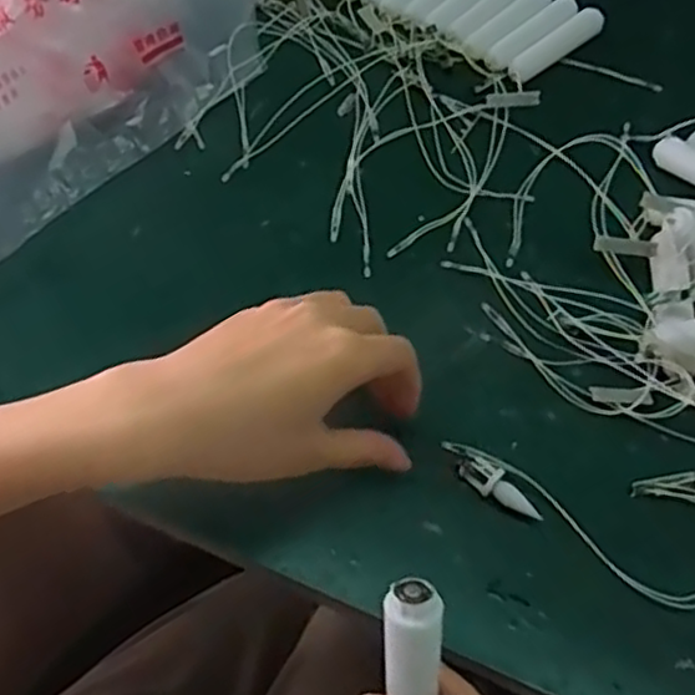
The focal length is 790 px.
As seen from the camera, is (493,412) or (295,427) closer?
(295,427)

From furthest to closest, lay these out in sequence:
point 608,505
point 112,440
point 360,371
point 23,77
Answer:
point 23,77 > point 608,505 > point 360,371 > point 112,440

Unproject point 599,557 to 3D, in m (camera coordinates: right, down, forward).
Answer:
(0.111, 0.093, 0.359)

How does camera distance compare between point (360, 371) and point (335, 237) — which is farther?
point (335, 237)

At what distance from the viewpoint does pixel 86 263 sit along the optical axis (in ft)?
1.42

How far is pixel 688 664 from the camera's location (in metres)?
0.34

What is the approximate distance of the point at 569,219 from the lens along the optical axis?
1.521 ft

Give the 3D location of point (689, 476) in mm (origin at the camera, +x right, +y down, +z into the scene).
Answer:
(159, 60, 377)

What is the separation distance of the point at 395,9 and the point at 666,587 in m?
0.40

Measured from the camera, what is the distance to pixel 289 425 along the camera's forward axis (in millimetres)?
313

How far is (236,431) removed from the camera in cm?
30.3

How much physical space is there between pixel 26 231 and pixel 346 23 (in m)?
0.27

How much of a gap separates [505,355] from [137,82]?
267mm

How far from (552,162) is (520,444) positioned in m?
0.19

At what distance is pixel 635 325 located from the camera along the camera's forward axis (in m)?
0.40

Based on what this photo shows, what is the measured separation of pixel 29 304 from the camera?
421mm

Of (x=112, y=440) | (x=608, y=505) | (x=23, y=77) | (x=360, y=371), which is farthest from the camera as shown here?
(x=23, y=77)

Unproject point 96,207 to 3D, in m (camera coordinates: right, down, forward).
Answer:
(-0.145, -0.081, 0.448)

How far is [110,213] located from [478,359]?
8.80 inches

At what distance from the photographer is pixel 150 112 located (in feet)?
1.55

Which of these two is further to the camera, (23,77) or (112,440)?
(23,77)

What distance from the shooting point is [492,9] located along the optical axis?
0.55 meters

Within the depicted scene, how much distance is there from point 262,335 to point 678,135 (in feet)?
1.04
